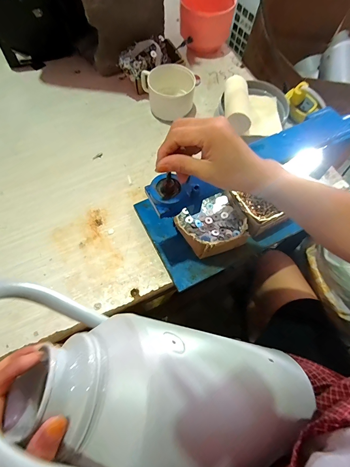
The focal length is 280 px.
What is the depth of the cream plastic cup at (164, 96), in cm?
64.9
